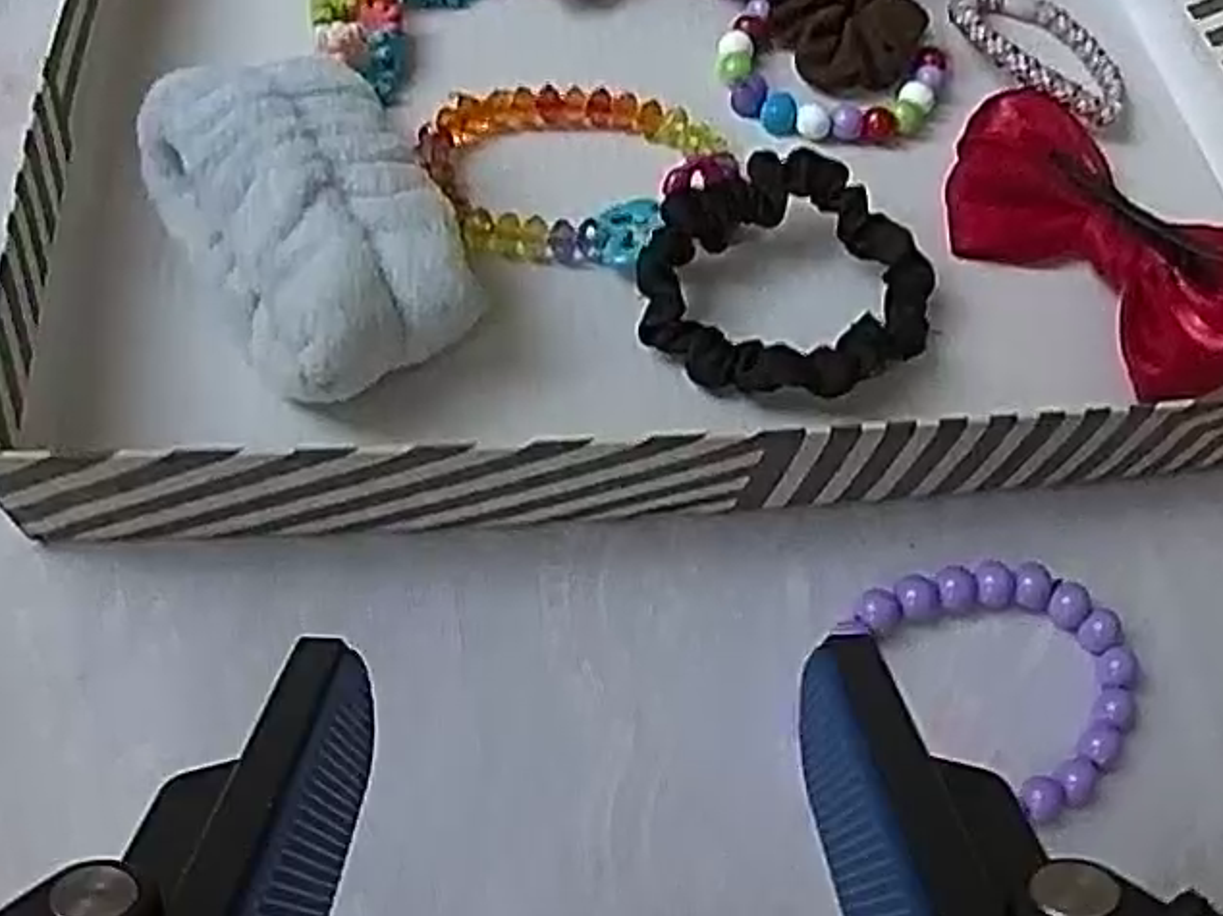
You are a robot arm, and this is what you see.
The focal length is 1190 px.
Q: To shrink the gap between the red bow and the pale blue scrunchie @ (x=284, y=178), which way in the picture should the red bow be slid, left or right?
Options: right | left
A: left
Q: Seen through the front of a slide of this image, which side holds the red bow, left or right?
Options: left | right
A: right
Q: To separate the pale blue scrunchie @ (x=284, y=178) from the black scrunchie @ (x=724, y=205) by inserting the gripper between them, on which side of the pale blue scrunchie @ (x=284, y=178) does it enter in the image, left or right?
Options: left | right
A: right
